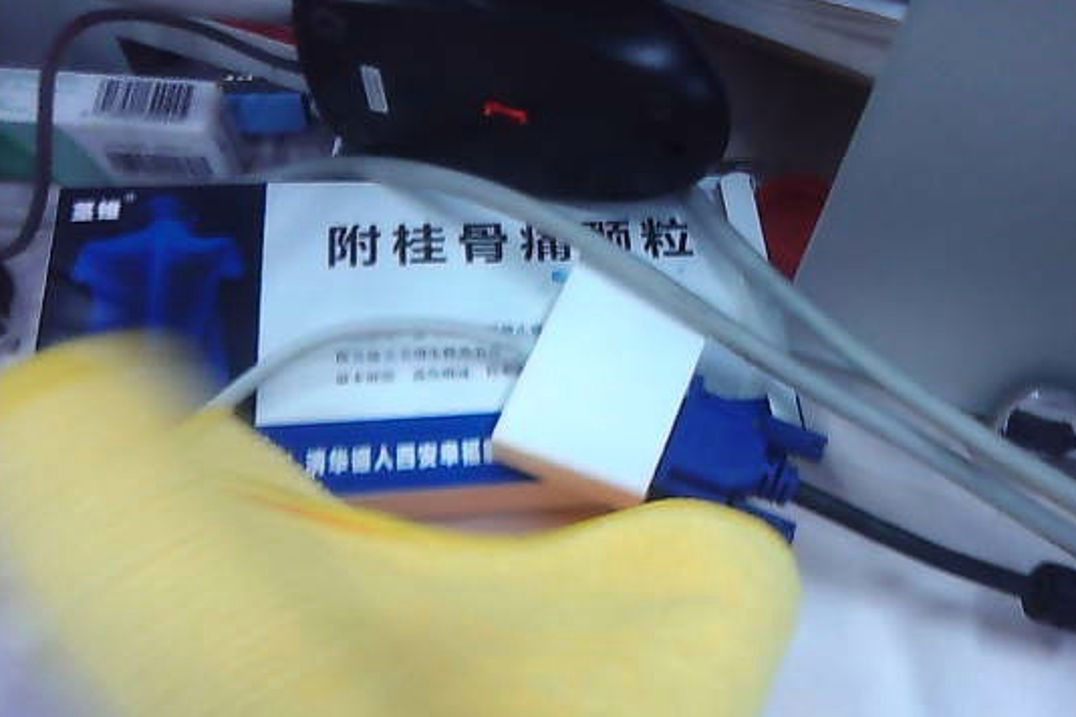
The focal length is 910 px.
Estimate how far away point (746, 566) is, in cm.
19.4
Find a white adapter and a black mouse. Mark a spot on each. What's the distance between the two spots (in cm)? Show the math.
White adapter: at (593, 385), depth ≈ 22.2 cm
Black mouse: at (502, 81), depth ≈ 23.1 cm
Offset in the image plane ≈ 8.0 cm
Depth offset = 23.1 - 22.2 = 0.9 cm
Total distance = √(offset in the image plane² + depth offset²) = √(8.0² + 0.9²) = 8.1 cm
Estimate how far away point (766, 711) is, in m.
0.231
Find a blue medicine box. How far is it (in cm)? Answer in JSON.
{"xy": [462, 303], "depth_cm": 24.3}
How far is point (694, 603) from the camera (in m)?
0.186
